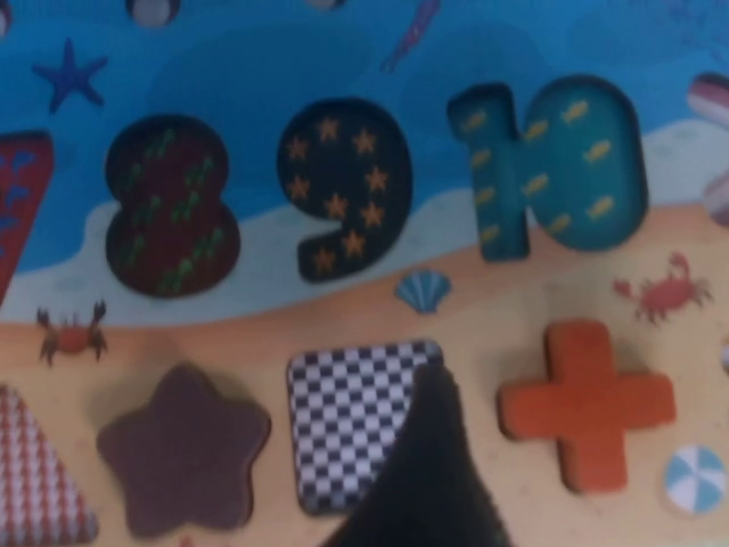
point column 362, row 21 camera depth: 15.7 cm
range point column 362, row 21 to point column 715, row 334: 10.4 cm
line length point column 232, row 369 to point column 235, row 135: 5.3 cm
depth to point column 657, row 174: 15.5 cm
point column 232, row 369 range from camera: 15.0 cm
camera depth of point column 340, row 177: 15.6 cm
